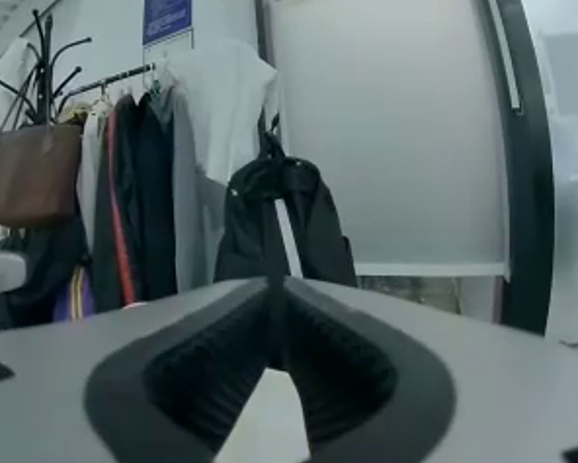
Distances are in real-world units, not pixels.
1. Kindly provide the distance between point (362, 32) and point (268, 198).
Looks like 82.8 centimetres.
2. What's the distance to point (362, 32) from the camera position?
98.7 centimetres, roughly.
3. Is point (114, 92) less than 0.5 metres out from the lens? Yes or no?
No.
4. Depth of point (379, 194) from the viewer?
115.3 centimetres from the camera.
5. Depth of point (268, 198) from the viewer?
It's 74.5 centimetres away.
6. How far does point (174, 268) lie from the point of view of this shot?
Looks like 78.9 centimetres.
